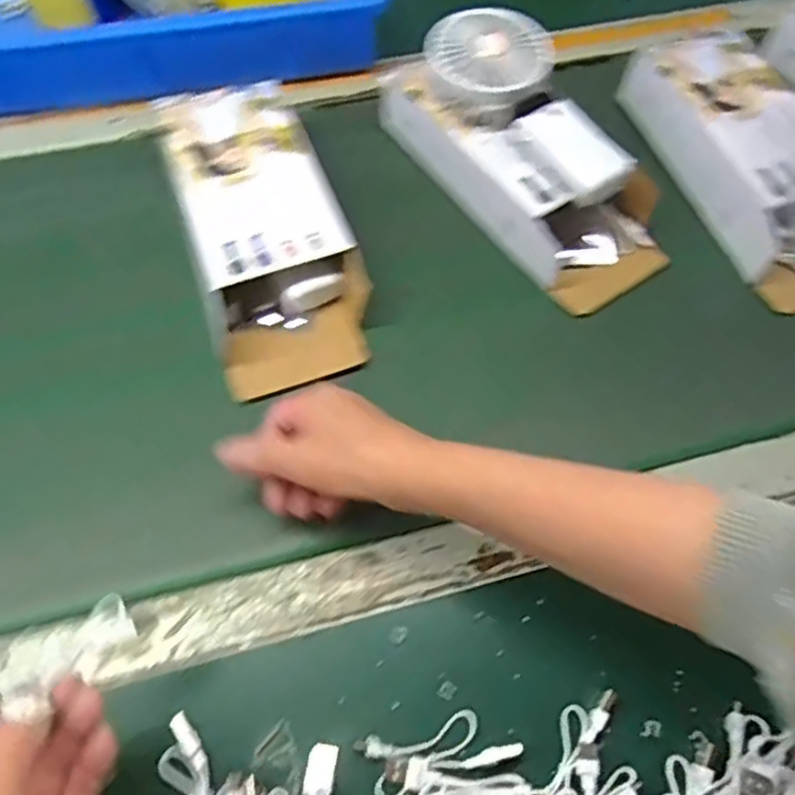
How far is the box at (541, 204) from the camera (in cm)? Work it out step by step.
Opposite edges: (411, 62), (636, 286)
True span ~ 25.4 cm
Apparent span = sqrt((636 - 411)**2 + (286 - 62)**2) = 317 px
Focal length ~ 700 px
Distance from the camera = focal length * true span / apparent span = 700 * 25.4 / 317 = 56.1 cm
